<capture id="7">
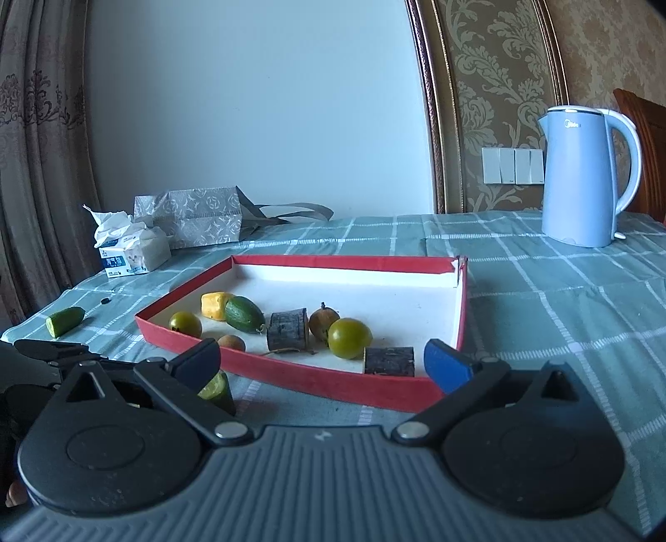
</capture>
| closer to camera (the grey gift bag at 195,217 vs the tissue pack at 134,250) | the tissue pack |
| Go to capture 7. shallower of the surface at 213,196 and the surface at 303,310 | the surface at 303,310 |
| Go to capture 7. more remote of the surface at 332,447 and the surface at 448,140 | the surface at 448,140 |
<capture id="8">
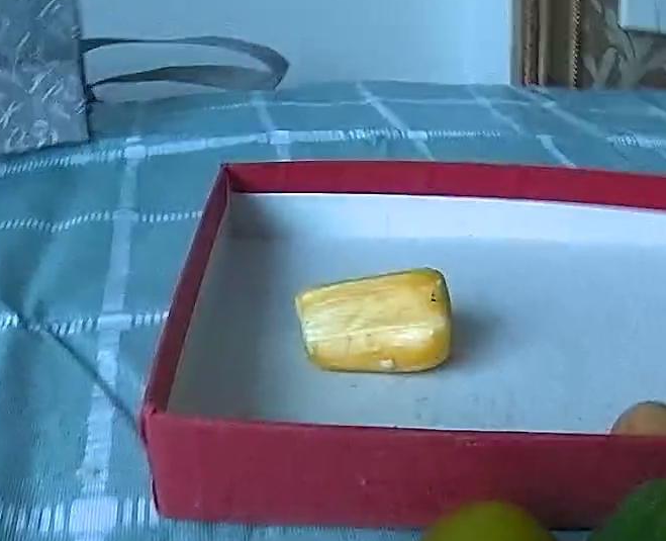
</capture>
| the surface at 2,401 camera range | 22 cm |
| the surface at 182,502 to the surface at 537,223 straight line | 22 cm |
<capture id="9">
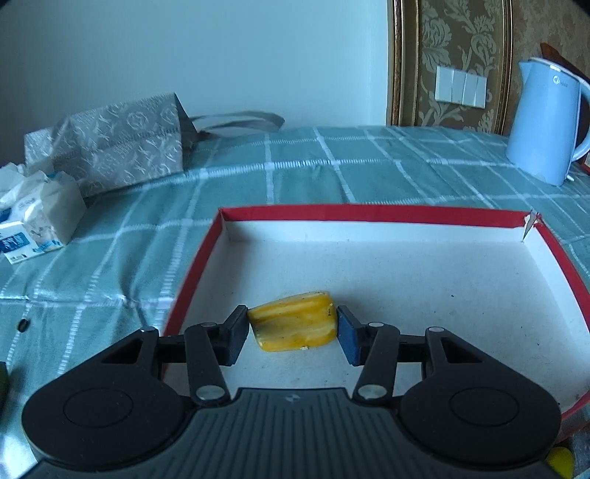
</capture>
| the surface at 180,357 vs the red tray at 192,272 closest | the surface at 180,357 |
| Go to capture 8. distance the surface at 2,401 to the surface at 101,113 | 36 cm |
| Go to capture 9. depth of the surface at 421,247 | 22 cm |
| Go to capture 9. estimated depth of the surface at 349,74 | 55 cm |
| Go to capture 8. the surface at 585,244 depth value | 34 cm |
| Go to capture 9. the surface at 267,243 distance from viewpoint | 24 cm |
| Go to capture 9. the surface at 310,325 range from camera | 14 cm |
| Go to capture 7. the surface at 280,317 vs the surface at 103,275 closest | the surface at 280,317 |
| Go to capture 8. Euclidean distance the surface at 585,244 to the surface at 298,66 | 50 cm |
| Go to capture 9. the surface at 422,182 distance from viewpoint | 32 cm |
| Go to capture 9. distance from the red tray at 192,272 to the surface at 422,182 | 29 cm |
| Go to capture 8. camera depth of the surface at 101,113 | 54 cm |
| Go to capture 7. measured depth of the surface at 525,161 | 61 cm |
